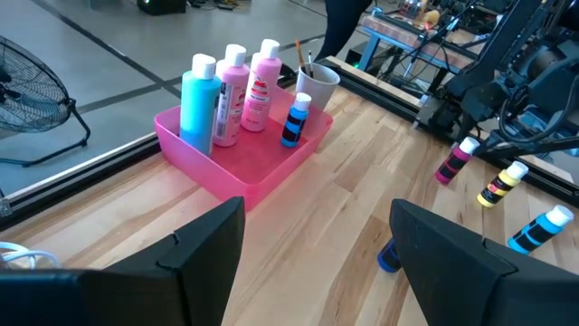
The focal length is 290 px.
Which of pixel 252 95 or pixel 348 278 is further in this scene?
pixel 252 95

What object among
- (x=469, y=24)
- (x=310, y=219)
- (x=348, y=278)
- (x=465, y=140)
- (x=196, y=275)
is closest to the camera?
(x=196, y=275)

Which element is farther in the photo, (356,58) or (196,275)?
(356,58)

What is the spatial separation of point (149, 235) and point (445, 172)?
1.768 ft

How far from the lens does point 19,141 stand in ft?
4.68

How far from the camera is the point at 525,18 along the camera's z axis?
1.868 ft

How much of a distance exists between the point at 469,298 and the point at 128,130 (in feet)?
6.31

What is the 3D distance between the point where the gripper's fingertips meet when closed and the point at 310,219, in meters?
0.33

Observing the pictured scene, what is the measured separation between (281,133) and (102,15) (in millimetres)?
3146

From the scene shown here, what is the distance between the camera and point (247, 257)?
361 millimetres

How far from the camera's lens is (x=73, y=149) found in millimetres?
1486

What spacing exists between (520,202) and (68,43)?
115.48 inches

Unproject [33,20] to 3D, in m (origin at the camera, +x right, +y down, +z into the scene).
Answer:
(-2.095, -1.179, 2.364)

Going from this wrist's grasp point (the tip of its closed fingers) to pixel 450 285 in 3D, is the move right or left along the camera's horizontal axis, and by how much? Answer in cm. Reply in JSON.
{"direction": "right", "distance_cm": 3.0}

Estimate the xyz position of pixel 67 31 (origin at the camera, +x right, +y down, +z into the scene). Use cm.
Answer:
(-184.1, -110.2, 238.2)

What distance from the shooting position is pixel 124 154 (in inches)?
16.32

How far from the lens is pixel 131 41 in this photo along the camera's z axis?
2561mm

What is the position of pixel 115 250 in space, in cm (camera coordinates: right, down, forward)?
(-19.6, 9.5, 32.4)

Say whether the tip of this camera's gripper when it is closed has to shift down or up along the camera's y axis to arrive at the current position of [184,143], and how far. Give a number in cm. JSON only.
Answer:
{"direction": "up", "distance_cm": 4.8}

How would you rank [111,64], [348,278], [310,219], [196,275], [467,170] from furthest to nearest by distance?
[111,64] > [467,170] > [310,219] > [348,278] > [196,275]

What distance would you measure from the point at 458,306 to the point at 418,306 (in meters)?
0.36

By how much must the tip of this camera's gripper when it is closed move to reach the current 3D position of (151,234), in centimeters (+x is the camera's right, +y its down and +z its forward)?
(-17.8, 6.3, 24.0)

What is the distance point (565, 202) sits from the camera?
2.198 ft

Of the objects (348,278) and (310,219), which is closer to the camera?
(348,278)

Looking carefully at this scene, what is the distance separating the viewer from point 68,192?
0.36m

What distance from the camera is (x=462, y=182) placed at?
2.030ft

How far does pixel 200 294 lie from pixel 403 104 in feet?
2.73
